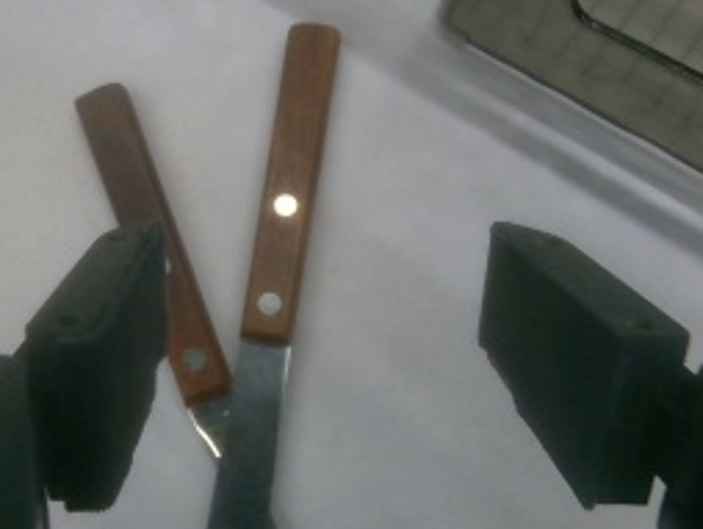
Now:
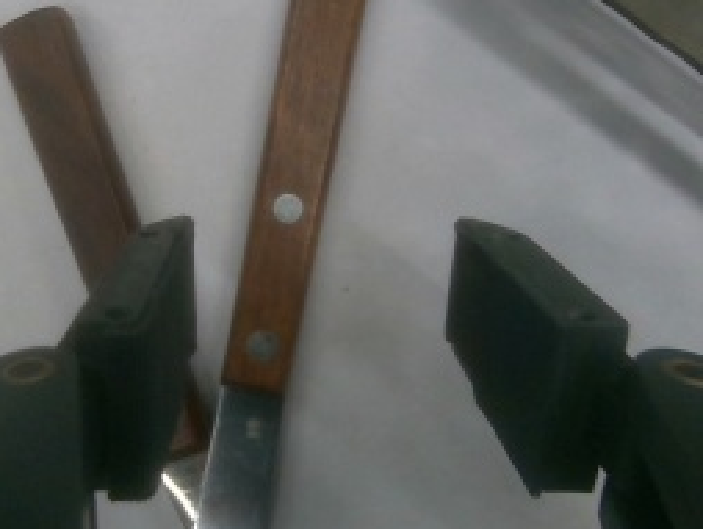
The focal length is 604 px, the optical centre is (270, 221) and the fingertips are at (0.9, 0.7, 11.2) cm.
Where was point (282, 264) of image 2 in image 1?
[284, 245]
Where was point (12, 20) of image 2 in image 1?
[86, 93]
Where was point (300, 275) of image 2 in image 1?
[296, 252]
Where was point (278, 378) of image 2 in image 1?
[284, 329]
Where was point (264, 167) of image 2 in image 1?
[267, 181]
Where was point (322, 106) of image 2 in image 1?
[307, 137]
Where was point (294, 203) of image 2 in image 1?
[290, 202]
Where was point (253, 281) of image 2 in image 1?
[261, 258]
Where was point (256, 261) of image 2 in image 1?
[263, 245]
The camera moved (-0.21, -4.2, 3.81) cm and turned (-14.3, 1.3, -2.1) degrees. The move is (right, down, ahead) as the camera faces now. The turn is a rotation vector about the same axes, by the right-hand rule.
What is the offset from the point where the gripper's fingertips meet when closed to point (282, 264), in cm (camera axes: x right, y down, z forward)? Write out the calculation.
In image 1: (284, 245)
Lens distortion: small
Without the rotation = (284, 245) rotated by (14.3, -1.3, 2.1) degrees = (272, 93)
Shift in y = 93 - 264 = -171 px
Pixels from centre = 93 - 221 = -128 px
Depth = (focal length * move down - pixels from centre * move ahead) / shift = (604 * (-4.2) - (-128) * 3.81) / (-171) = (-2536.8 - (-487.68)) / (-171) = -2049.12 / (-171) = 12.0 cm
Right of the camera = (x - centre x) * depth / focal length = (282 - 270) * 12.0 / 604 = 0.2 cm
Down from the camera = (y - centre y) * depth / focal length = (264 - 221) * 12.0 / 604 = 0.9 cm
Offset = (right, down, depth) - fingertips = (0.2, 0.9, 12.0) - (0.9, 0.7, 11.2) = (-0.7, 0.2, 0.8) cm
Between the fingers? maybe
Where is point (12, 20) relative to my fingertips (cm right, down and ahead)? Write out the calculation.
In image 1: (86, 93)
Lens distortion: small
Without the rotation = (86, 93) rotated by (14.3, -1.3, 2.1) degrees = (61, -87)
Shift in y = -87 - 20 = -107 px
Pixels from centre = -87 - 221 = -308 px
Depth = (focal length * move down - pixels from centre * move ahead) / shift = (604 * (-4.2) - (-308) * 3.81) / (-107) = (-2536.8 - (-1173.48)) / (-107) = -1363.32 / (-107) = 12.7 cm
Right of the camera = (x - centre x) * depth / focal length = (12 - 270) * 12.7 / 604 = -5.4 cm
Down from the camera = (y - centre y) * depth / focal length = (20 - 221) * 12.7 / 604 = -4.2 cm
Offset = (right, down, depth) - fingertips = (-5.4, -4.2, 12.7) - (0.9, 0.7, 11.2) = (-6.3, -4.9, 1.5) cm
Between the fingers? no
